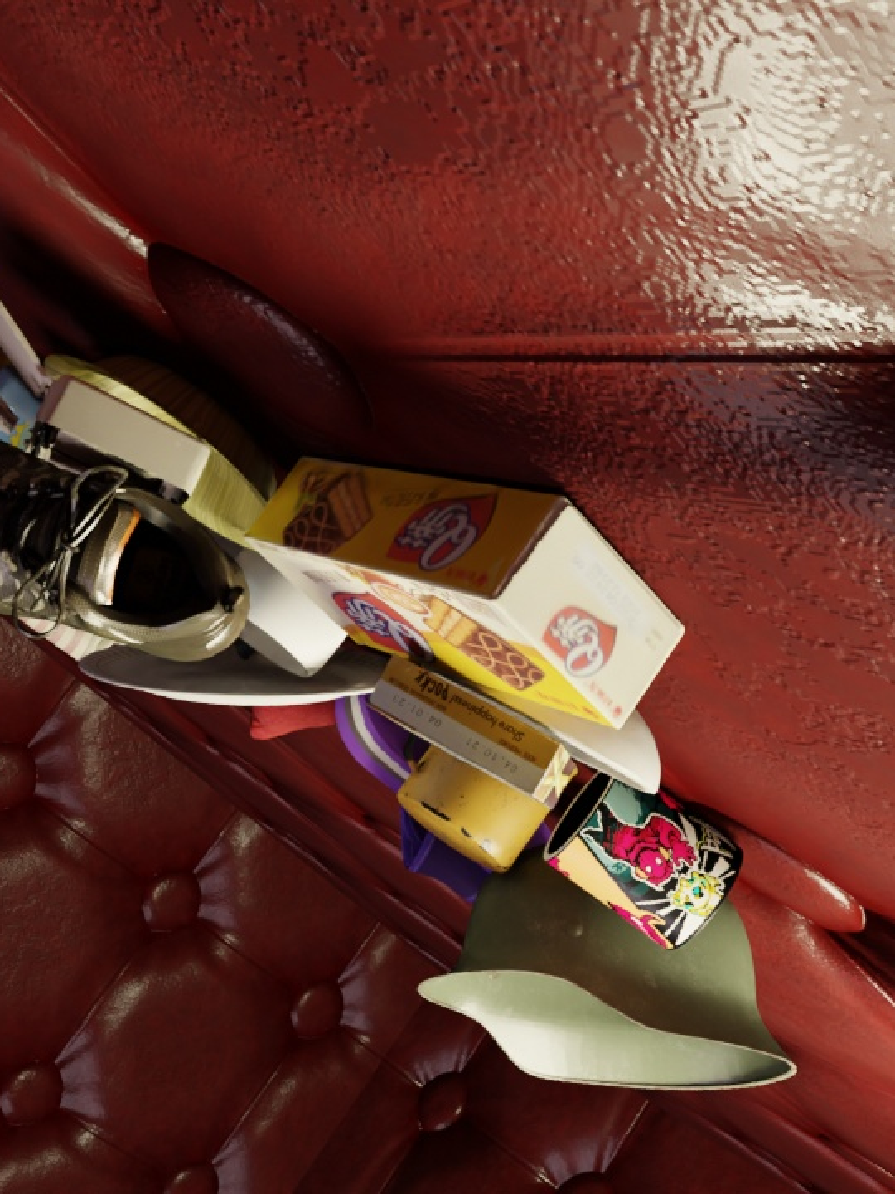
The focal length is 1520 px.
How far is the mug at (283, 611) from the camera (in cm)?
106.6
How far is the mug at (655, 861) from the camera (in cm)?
100.8
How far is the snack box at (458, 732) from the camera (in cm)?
89.0
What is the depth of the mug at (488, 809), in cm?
109.5
